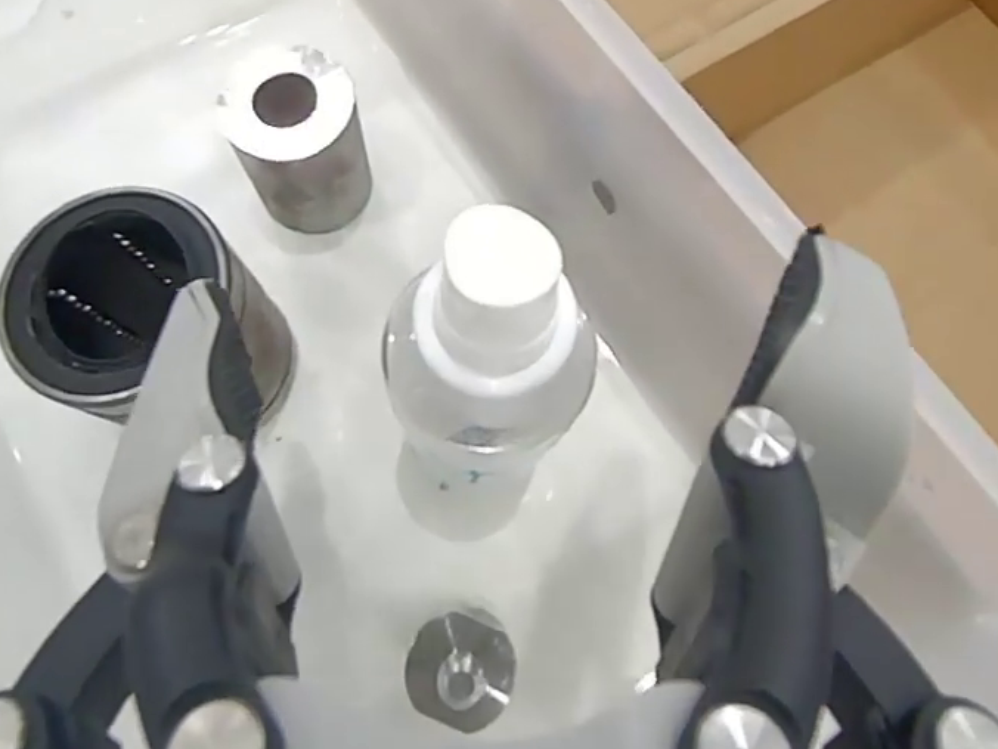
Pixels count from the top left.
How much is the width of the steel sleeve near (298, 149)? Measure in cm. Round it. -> 3 centimetres
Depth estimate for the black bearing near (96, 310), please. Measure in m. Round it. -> 0.18 metres
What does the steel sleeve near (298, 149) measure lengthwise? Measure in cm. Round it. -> 6 centimetres
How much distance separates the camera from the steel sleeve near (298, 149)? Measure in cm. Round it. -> 19 centimetres
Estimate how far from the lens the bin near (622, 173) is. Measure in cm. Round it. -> 17 centimetres
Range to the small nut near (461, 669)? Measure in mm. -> 192 millimetres
